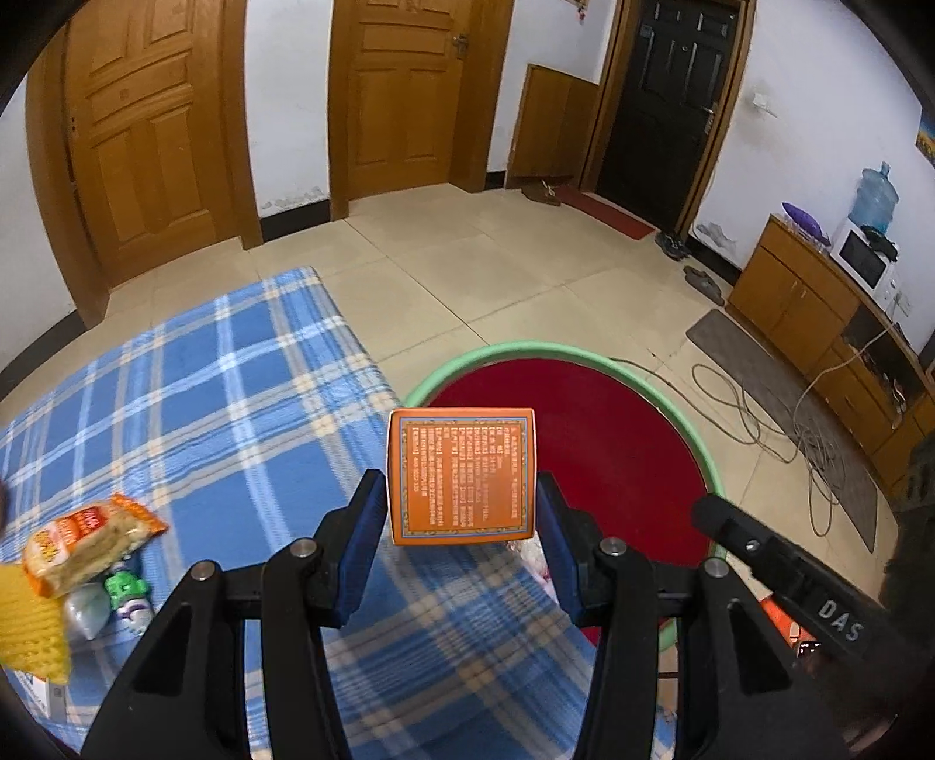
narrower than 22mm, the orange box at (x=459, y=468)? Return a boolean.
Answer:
false
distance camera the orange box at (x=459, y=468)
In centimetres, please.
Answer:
11cm
